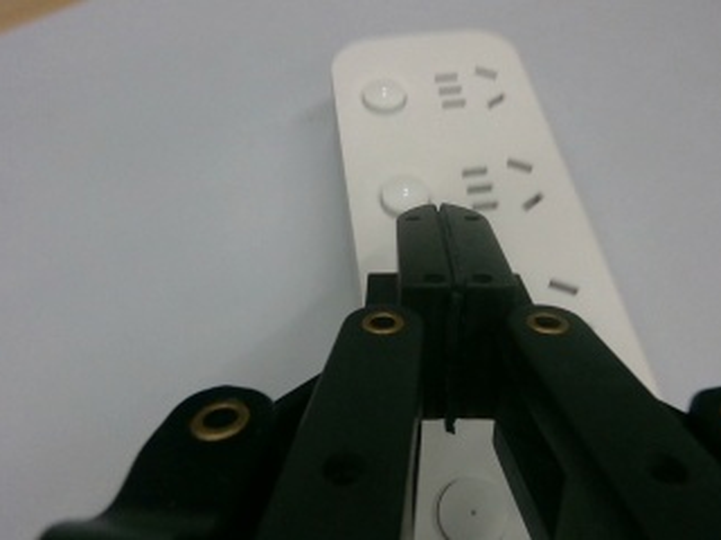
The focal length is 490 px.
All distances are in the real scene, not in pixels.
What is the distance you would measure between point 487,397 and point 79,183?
0.582 ft

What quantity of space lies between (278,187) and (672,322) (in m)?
0.146

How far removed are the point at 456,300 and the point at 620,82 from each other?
0.185 metres

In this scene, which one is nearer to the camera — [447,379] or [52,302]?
[447,379]

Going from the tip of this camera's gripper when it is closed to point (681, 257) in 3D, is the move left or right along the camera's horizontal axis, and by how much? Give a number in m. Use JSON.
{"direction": "right", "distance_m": 0.099}

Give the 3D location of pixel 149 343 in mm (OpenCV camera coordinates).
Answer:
(-66, 23, 159)

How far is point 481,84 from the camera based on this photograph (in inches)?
6.61

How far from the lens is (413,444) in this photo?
0.054 m

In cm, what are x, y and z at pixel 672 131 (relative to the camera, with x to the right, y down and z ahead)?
(13.0, -5.8, 19.2)

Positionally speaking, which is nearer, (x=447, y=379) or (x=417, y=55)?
(x=447, y=379)

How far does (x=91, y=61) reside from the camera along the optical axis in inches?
9.10

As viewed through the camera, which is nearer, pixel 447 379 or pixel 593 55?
pixel 447 379

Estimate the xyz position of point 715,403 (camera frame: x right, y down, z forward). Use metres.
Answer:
(0.045, 0.017, 0.058)

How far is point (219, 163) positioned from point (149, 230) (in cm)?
3.7

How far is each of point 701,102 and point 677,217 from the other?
0.068 meters

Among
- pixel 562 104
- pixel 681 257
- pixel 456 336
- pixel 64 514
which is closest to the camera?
pixel 456 336

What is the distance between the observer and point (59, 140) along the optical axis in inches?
8.13

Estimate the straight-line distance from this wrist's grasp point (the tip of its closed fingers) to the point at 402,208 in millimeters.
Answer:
40

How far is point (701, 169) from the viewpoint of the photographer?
0.181 metres

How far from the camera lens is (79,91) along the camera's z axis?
0.726 ft

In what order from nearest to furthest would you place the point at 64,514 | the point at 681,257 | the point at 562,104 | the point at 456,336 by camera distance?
1. the point at 456,336
2. the point at 64,514
3. the point at 681,257
4. the point at 562,104

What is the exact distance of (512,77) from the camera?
16.9 cm

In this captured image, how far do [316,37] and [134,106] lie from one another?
0.087 m

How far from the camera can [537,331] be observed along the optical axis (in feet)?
0.235

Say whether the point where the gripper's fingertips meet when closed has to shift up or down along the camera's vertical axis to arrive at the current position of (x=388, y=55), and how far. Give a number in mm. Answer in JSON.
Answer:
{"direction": "up", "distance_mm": 74}

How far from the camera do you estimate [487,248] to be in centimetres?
9.0

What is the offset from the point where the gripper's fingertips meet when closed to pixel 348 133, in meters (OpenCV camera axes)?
(-0.018, -0.040, 0.055)
